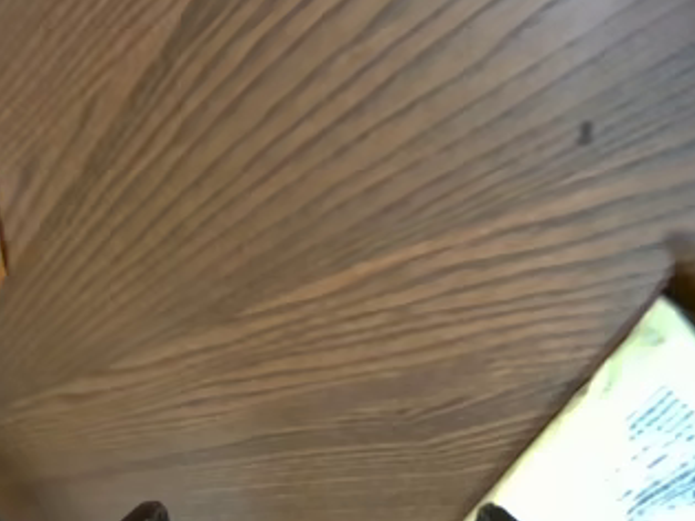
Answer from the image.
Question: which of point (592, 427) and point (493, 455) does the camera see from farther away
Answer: point (493, 455)

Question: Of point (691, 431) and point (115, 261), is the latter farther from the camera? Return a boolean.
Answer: true

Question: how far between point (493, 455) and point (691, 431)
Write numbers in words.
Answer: ten centimetres

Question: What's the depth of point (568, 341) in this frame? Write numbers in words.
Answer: twenty-seven centimetres

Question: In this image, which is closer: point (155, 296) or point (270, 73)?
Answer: point (270, 73)

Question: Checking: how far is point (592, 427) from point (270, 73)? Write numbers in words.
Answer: eighteen centimetres

